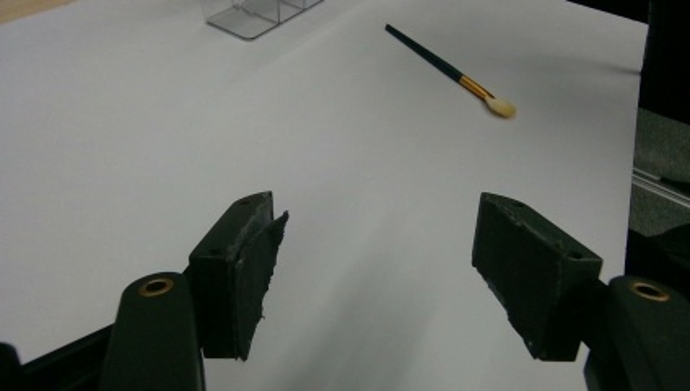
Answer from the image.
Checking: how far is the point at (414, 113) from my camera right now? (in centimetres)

About 28.0 cm.

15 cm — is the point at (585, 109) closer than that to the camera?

No.

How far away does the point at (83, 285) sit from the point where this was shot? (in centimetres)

Close to 17.2 cm.

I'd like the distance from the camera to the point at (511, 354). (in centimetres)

About 17.2 cm.

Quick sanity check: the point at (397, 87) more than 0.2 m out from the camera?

Yes.

